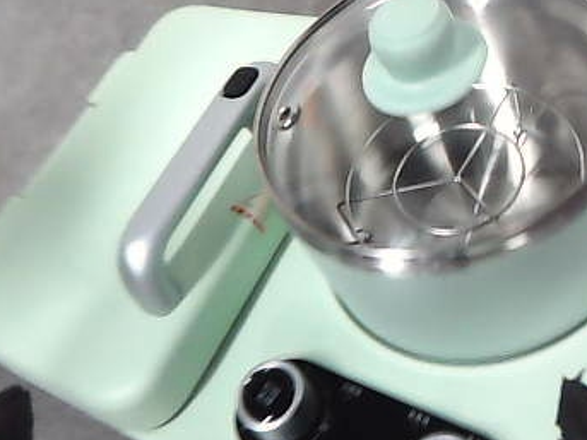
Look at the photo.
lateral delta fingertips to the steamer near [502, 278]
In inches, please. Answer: 3.0 inches to the right
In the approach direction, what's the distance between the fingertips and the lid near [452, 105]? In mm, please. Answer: 197 millimeters
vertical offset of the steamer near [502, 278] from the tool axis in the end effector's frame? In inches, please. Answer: 1.9 inches down
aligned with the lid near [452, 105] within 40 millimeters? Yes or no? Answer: no
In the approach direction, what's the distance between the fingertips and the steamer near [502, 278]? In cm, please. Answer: 15.1 centimeters
